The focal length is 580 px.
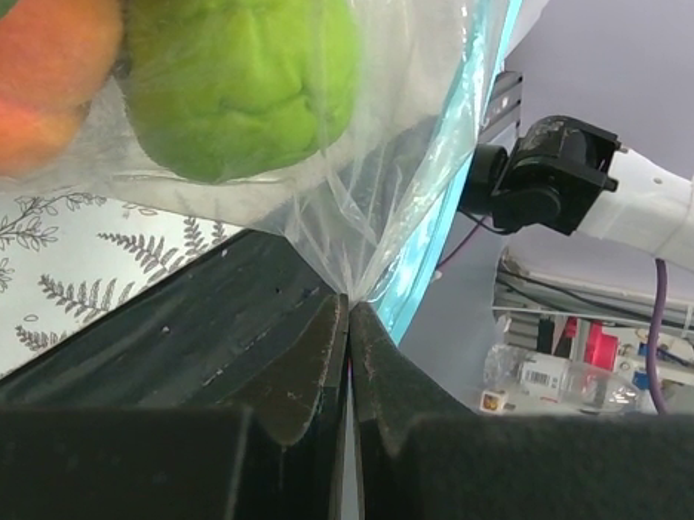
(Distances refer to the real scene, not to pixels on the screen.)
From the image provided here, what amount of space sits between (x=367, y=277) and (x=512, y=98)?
0.642 m

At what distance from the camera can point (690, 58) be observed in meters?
0.627

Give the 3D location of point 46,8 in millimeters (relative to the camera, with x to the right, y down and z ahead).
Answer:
(-53, -44, 101)

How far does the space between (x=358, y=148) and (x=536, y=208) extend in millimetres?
330

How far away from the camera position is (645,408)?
749mm

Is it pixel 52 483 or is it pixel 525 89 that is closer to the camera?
pixel 52 483

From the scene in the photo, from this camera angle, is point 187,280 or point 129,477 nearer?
point 129,477

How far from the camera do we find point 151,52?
0.390 ft

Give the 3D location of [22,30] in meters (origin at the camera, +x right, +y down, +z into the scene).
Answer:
(-0.058, -0.041, 0.102)

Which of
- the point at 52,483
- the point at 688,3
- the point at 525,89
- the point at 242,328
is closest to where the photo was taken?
the point at 52,483

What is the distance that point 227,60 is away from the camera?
0.120 m

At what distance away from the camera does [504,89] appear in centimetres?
68.8

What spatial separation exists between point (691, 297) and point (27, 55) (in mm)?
787

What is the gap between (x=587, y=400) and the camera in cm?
76.2

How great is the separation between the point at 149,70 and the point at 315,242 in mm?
56

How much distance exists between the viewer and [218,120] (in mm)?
130

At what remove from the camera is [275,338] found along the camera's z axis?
35.2cm

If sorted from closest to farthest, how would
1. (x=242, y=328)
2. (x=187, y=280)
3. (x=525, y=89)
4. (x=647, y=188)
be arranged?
(x=187, y=280) → (x=242, y=328) → (x=647, y=188) → (x=525, y=89)

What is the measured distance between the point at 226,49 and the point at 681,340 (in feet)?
2.544

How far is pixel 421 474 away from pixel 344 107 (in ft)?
0.399

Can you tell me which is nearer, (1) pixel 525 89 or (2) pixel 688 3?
(2) pixel 688 3

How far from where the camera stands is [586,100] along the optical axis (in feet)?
2.306

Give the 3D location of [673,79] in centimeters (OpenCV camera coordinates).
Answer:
(37.2, -20.6, 64.5)
